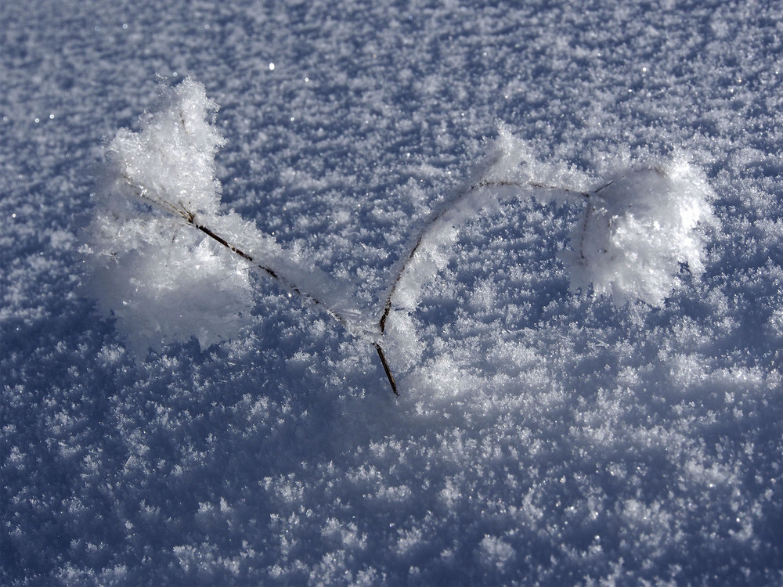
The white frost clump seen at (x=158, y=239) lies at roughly 170 millimetres from the camera.
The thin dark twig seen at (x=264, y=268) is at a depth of 168 millimetres.
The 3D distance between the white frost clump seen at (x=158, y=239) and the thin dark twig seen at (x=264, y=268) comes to 21 millimetres.
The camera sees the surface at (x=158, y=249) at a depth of 174 millimetres.
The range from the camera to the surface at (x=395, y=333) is 175 millimetres.
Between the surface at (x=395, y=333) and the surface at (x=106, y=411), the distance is 62 millimetres.
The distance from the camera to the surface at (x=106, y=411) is 182 millimetres.
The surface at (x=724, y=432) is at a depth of 160 millimetres.
